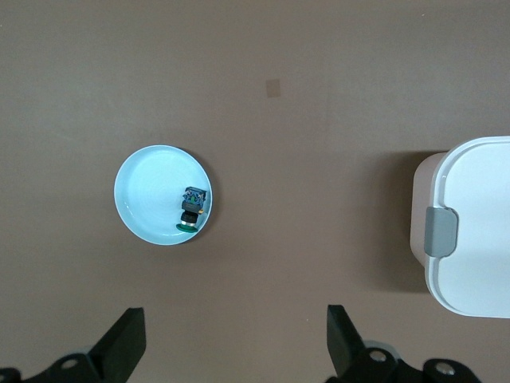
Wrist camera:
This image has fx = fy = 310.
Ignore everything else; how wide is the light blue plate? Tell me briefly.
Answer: About 7.2 inches across.
